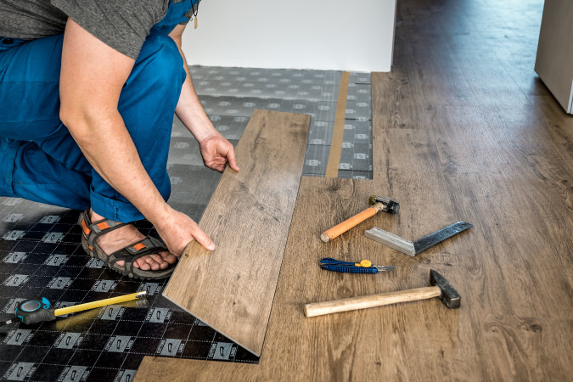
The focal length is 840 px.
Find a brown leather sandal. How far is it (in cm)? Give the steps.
Location: (122, 253)
Edges: (78, 223), (170, 275)
Span in pixels = √((170 - 78)² + (275 - 223)²) = 106 px
True span ≈ 25.7 cm
Depth = focal length × true span / span in pixels = 840 × 25.7 / 106 = 203.7 cm
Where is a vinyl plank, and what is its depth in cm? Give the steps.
Location: (244, 233)
Edges: (216, 328), (283, 114)
Span in pixels = √((283 - 216)² + (328 - 114)²) = 224 px
True span ≈ 52.0 cm
Depth = focal length × true span / span in pixels = 840 × 52.0 / 224 = 195.0 cm
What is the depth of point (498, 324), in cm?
171.6
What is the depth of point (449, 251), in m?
1.942
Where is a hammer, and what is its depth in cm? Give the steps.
Location: (391, 298)
Edges: (305, 310), (454, 289)
Span in pixels = √((454 - 305)² + (310 - 289)²) = 150 px
True span ≈ 31.1 cm
Depth = focal length × true span / span in pixels = 840 × 31.1 / 150 = 174.2 cm
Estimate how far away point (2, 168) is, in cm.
216.0
